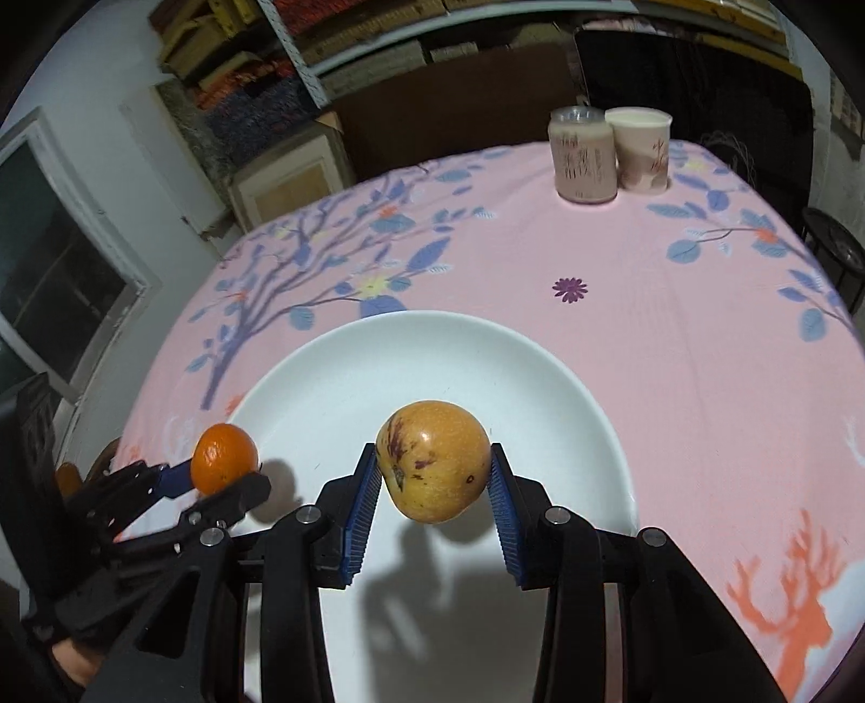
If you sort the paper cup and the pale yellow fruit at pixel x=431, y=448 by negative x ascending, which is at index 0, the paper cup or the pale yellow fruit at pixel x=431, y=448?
the paper cup
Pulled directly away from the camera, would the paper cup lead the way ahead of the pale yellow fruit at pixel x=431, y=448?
yes
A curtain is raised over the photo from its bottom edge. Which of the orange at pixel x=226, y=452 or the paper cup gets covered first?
the orange
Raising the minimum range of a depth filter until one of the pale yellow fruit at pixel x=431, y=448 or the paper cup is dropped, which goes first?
the pale yellow fruit
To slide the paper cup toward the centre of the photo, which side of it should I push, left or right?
right
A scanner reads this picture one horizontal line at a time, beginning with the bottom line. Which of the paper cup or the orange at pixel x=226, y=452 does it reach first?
the orange
